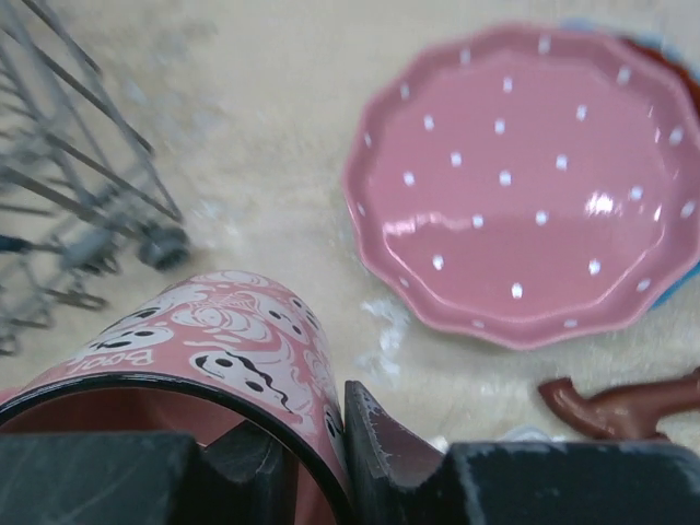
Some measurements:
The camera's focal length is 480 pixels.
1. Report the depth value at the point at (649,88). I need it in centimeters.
Around 27.5 centimeters.
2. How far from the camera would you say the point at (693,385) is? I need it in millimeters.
It's about 257 millimeters away.
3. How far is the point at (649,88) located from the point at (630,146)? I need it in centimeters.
~3.4 centimeters
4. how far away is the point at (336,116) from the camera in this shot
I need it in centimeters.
35.9 centimeters.
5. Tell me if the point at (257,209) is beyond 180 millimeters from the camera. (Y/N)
Y.
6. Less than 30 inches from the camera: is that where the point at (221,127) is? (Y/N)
Y.
